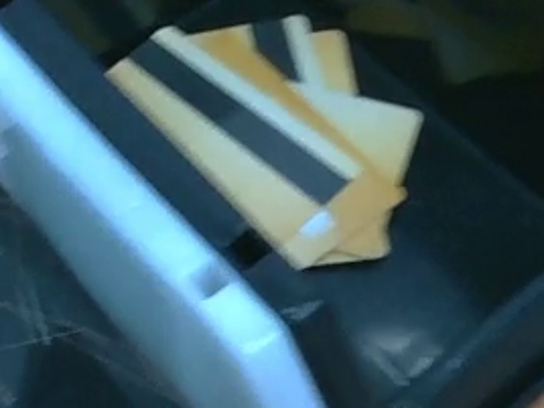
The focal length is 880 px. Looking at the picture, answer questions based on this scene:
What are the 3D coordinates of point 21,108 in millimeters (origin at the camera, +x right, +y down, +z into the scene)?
(-56, -21, 193)

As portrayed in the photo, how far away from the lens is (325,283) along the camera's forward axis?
0.26 m

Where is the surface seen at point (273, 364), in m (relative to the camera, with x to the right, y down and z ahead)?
(0.000, 0.031, 0.167)

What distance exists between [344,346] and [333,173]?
0.10 meters

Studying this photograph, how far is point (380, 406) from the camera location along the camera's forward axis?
18.3 centimetres

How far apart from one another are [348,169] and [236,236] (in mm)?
99

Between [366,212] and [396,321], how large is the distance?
3.3 cm

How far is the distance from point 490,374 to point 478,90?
0.10 m

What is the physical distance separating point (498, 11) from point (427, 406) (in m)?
0.11

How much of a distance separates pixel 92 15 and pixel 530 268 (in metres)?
0.15

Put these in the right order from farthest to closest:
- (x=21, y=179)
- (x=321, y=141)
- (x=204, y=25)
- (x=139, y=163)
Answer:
(x=204, y=25) > (x=321, y=141) > (x=21, y=179) > (x=139, y=163)

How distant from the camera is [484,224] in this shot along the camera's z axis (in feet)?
0.88

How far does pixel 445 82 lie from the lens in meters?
0.28

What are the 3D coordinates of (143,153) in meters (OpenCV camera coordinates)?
(-0.027, -0.010, 0.185)

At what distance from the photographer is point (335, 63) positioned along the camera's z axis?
0.29m

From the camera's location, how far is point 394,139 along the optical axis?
27.6 centimetres

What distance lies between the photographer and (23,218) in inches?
9.74

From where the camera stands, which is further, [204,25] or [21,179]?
[204,25]

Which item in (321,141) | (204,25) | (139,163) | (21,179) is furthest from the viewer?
(204,25)

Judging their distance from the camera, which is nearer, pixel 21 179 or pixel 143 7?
pixel 21 179

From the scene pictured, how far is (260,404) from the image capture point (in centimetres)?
17.2

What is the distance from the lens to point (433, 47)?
10.81 inches
